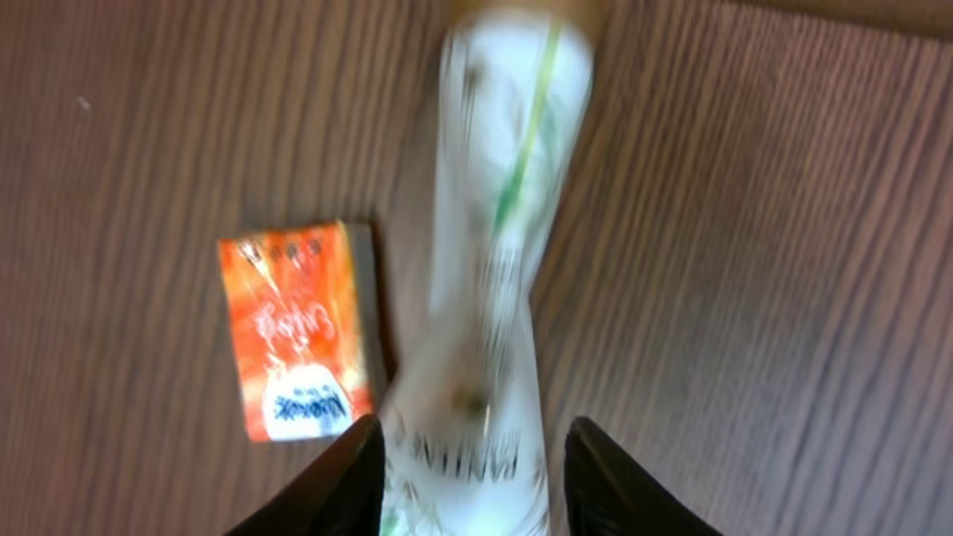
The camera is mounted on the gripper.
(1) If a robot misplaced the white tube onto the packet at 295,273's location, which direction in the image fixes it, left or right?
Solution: right
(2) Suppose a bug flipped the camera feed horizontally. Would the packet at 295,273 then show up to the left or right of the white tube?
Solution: right
